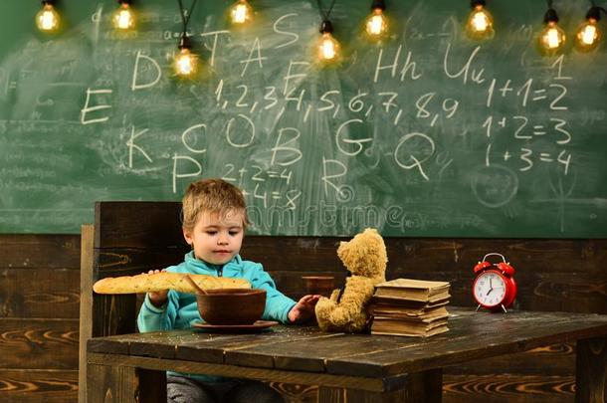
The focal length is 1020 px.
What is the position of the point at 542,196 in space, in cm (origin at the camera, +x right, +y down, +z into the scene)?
(110, -2, 470)

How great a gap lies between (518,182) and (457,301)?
618 millimetres

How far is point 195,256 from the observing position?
10.5 ft

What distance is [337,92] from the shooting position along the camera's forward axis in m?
4.85

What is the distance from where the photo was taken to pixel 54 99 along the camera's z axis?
16.7 ft

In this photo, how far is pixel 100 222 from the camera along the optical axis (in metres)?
2.99

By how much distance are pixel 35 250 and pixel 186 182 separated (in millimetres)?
837

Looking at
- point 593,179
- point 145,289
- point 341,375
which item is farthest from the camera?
point 593,179

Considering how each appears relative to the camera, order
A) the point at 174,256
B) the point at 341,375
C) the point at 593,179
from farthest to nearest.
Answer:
the point at 593,179
the point at 174,256
the point at 341,375

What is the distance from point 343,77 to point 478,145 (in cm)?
71

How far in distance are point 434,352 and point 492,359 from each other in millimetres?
2665

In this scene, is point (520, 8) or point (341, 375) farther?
point (520, 8)

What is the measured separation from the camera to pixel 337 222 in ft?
15.9

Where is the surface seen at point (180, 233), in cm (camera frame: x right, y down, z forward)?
(-40, 10, 333)

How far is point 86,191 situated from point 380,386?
11.0ft

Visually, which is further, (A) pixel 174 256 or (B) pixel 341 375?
(A) pixel 174 256

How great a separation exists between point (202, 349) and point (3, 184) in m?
3.21

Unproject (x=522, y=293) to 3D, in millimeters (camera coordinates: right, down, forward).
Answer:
(1014, 423, 4715)

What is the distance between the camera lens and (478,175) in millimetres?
4754

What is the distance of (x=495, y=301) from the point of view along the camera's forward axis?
3199 mm

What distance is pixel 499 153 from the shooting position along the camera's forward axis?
4730mm

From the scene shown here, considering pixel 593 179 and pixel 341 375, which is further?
pixel 593 179

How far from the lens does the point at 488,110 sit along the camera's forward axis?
187 inches
